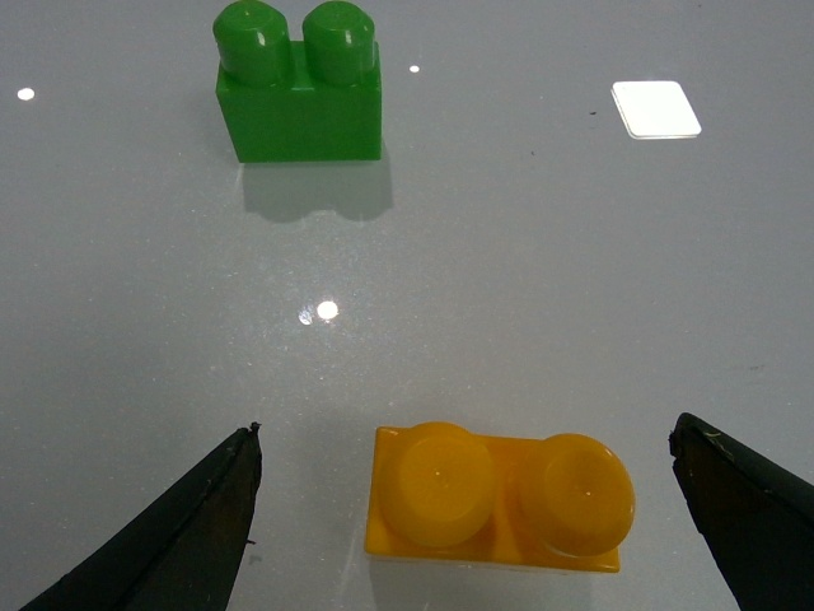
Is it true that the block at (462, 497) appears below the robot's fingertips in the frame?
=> Yes.
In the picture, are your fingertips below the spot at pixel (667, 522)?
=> No.
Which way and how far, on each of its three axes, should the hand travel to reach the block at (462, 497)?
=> 0.1 inches right, 0.9 inches down and 0.0 inches back, gripper frame.
